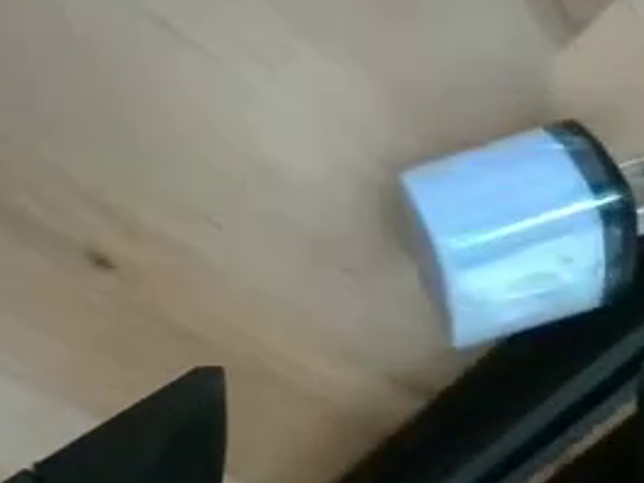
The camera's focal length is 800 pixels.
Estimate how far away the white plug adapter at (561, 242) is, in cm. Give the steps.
Real size ≈ 3.9 cm
Edge pixels: (526, 132), (584, 311)
Size in pixels = √((584 - 526)² + (311 - 132)²) = 188 px
Distance from the camera = focal length · real size / size in pixels = 800 · 3.9 / 188 = 16.6 cm
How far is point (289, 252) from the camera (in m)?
0.174
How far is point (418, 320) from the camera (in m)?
0.195
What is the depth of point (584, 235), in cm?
15.6
